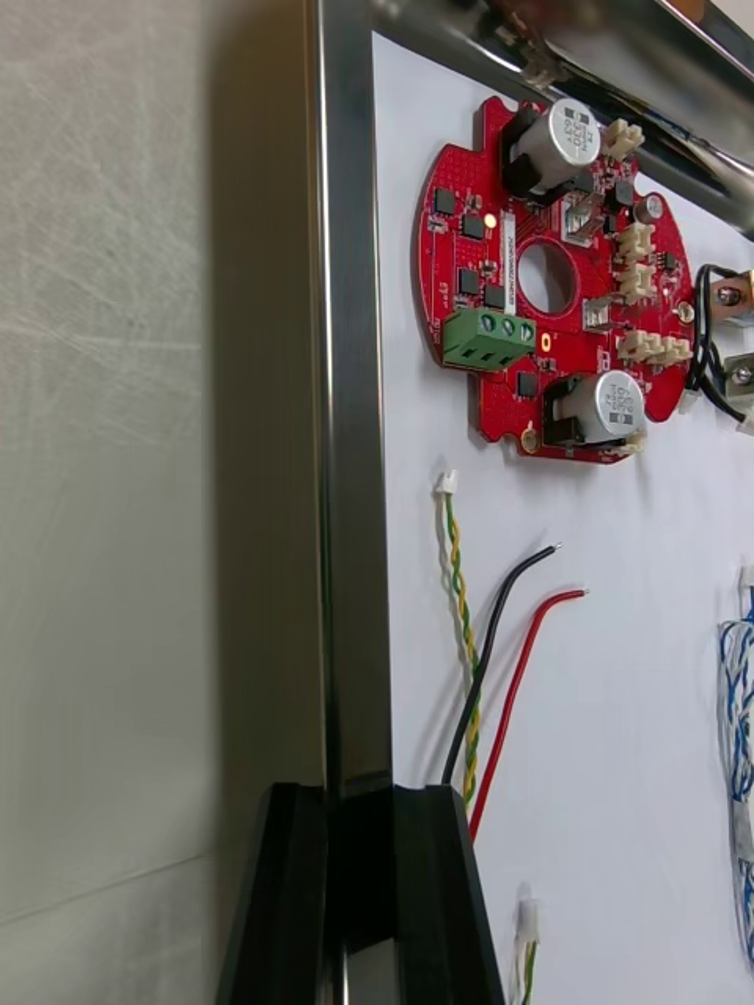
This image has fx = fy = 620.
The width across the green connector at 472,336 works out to 0.8 inches.
